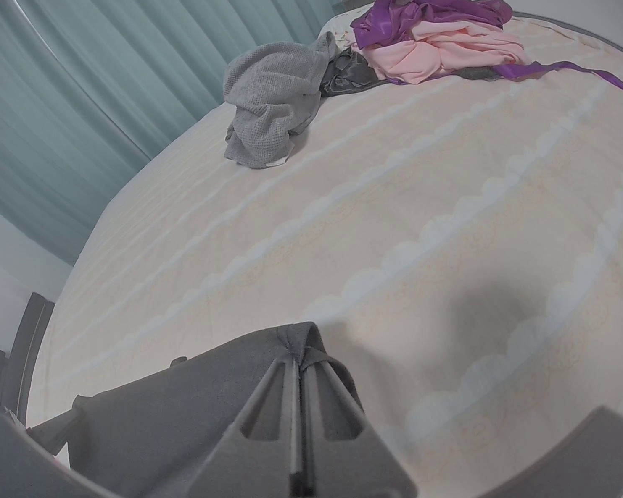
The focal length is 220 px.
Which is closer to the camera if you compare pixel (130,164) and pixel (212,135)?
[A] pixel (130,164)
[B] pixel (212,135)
[B]
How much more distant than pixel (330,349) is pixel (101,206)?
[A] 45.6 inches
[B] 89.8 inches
[A]
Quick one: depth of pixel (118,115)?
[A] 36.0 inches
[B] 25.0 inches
[A]
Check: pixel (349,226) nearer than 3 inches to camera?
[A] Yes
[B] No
[B]
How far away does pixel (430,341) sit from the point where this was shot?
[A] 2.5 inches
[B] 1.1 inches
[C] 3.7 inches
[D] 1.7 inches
[C]
